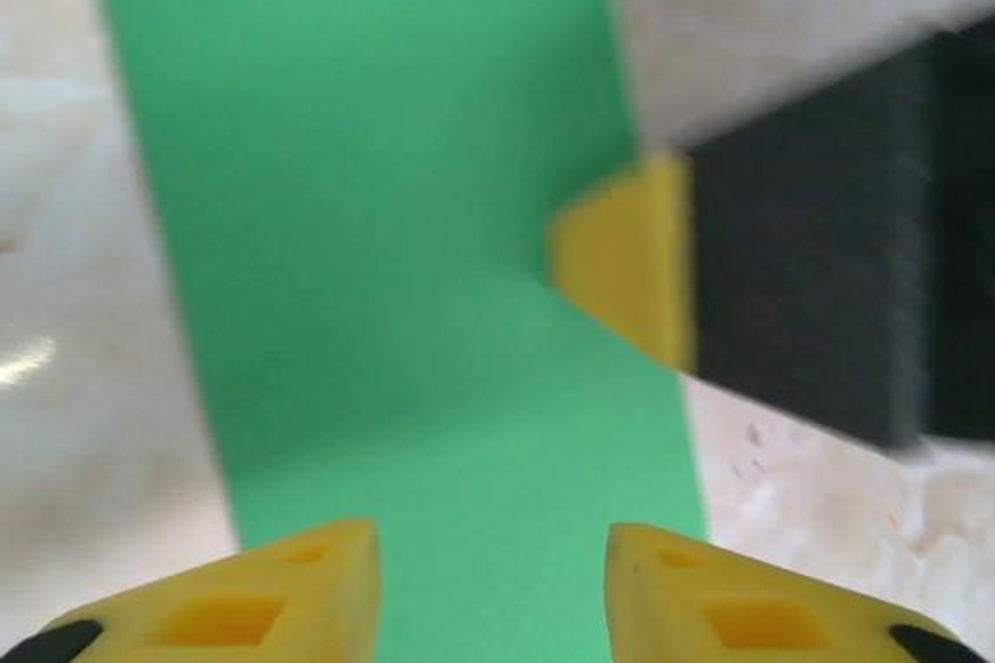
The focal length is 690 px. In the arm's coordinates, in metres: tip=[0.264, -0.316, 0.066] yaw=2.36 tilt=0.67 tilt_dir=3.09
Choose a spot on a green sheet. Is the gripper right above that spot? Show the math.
Green sheet: pixel (374, 85)
Spot straight below the gripper: (351, 458)
Offset right in the picture ≈ 0.005 m
Offset up in the picture ≈ 0.080 m
Picture right, in the arm's axes = (cos(yaw), sin(yaw)) = (cos(2.36), sin(2.36)) = (-0.710, 0.704)
Picture up, in the arm's axes = (-sin(yaw), cos(yaw)) = (-0.704, -0.710)
Move = offset right · picture right + offset up · picture up = 0.005 · (-0.710, 0.704) + 0.080 · (-0.704, -0.710) = (-0.060, -0.053) m
New position = tip + move = (0.264, -0.316) + (-0.060, -0.053) = (0.204, -0.369) m
Length of the move = √((-0.060)² + (-0.053)²) = 0.080 m
Lined up (within 0.02 m)? 0.080 ≥ 0.02, so no
